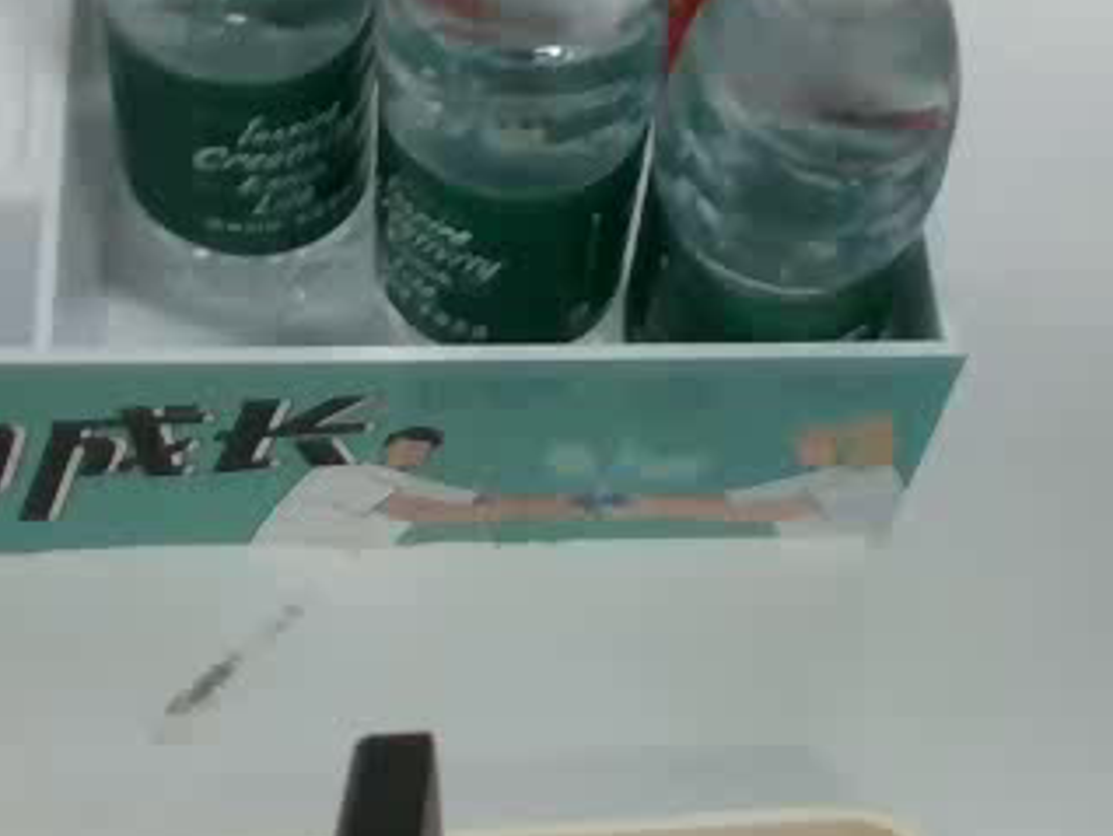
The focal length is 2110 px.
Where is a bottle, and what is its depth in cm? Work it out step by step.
Location: (523, 29)
Opposite edges: (383, 12), (663, 12)
Span in the image = 663 - 383 = 280 px
Actual span ≈ 5.5 cm
Depth = focal length · actual span / span in the image = 2110 · 5.5 / 280 = 41.4 cm
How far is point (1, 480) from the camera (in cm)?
46.1
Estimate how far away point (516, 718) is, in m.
0.489
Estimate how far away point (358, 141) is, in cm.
47.9
